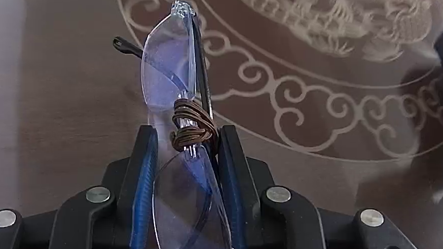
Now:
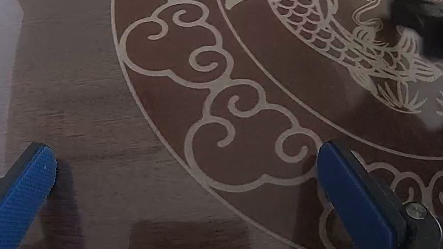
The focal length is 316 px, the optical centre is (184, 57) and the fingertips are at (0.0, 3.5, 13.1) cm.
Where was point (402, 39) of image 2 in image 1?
[333, 9]
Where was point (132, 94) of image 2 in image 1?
[137, 42]
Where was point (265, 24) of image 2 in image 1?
out of view
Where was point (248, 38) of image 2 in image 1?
[216, 8]
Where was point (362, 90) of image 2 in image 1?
[300, 40]
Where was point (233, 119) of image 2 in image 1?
[208, 56]
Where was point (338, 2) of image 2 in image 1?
out of view
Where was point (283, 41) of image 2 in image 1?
[241, 9]
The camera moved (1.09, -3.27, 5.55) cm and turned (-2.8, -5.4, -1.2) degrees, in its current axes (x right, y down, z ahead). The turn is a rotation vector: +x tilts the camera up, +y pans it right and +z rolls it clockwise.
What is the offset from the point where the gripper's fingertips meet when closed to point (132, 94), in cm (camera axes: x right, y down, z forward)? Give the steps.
Same point in image 1: (137, 42)
Lens distortion: small
With the camera's turn undone = (137, 42) rotated by (2.8, 5.4, 1.2) degrees = (167, 26)
Disparity in y = 26 - 94 = -68 px
Pixels from centre = 26 - 57 = -31 px
Depth = (focal length * move down - pixels from centre * move ahead) / disparity = (316 * (-3.27) - (-31) * 5.55) / (-68) = (-1033.32 - (-172.05)) / (-68) = -861.27 / (-68) = 12.7 cm
Right of the camera = (x - centre x) * depth / focal length = (132 - 184) * 12.7 / 316 = -2.1 cm
Down from the camera = (y - centre y) * depth / focal length = (94 - 57) * 12.7 / 316 = 1.5 cm
Offset = (right, down, depth) - fingertips = (-2.1, 1.5, 12.7) - (0.0, 3.5, 13.1) = (-2.1, -2.0, -0.4) cm
Between the fingers? no
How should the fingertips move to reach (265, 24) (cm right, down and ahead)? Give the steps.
Same point in image 1: out of view, so can't triangulate
Depth by eye ~ 14.7 cm
Right of the camera = (x - centre x) * depth / focal length = (265 - 184) * 14.7 / 316 = 3.8 cm
Down from the camera = (y - centre y) * depth / focal length = (24 - 57) * 14.7 / 316 = -1.5 cm
Offset = (right, down, depth) - fingertips = (3.8, -1.5, 14.7) - (0.0, 3.5, 13.1) = (3.8, -5.0, 1.6) cm
Between the fingers? no
